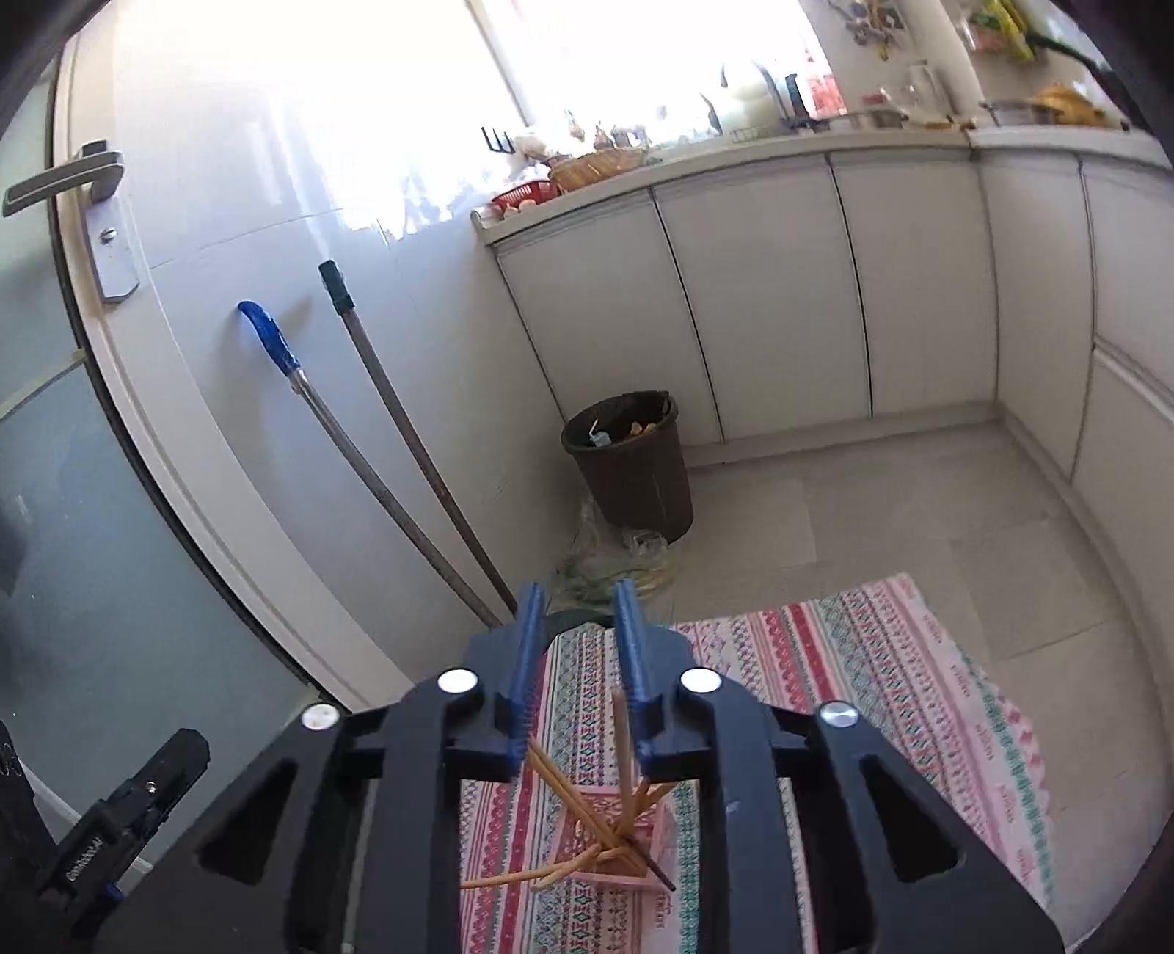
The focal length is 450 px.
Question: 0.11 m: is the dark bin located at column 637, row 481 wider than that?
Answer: Yes

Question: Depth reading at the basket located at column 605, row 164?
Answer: 0.880 m.

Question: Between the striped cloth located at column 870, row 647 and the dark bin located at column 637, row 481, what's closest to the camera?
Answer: The striped cloth, I think.

